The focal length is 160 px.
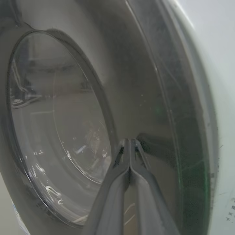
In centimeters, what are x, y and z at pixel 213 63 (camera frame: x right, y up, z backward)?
(6.4, 3.6, -10.1)

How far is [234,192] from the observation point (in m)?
0.111

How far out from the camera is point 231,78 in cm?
9.9

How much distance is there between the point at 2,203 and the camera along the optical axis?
639 millimetres

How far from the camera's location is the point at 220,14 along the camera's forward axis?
0.095m

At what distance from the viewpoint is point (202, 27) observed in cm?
10.1

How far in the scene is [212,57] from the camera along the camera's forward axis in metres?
0.101

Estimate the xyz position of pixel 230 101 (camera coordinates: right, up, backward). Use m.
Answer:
(0.075, 0.011, -0.101)

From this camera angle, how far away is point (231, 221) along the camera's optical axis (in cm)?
11.6

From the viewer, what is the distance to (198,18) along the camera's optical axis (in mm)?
101

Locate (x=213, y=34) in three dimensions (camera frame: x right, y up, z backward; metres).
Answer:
(0.063, 0.054, -0.099)

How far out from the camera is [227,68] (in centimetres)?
9.9
